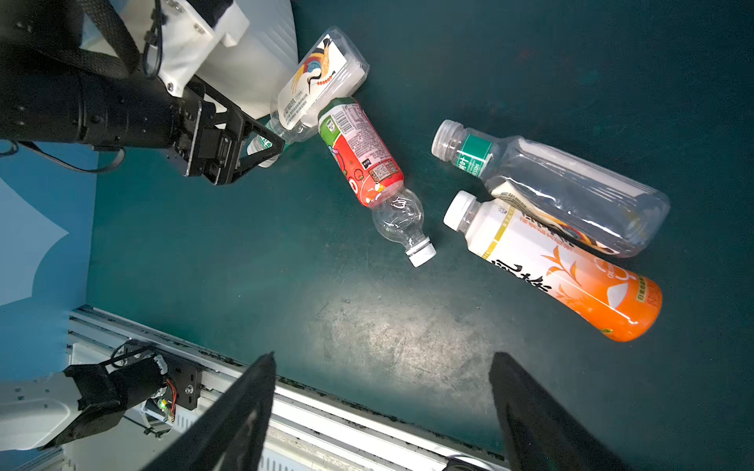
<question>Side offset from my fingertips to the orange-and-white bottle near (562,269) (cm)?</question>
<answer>right 16.5</answer>
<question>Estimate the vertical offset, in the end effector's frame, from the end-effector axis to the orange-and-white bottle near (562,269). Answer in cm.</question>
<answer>down 5.1</answer>
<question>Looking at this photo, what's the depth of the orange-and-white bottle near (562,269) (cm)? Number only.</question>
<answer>23.7</answer>
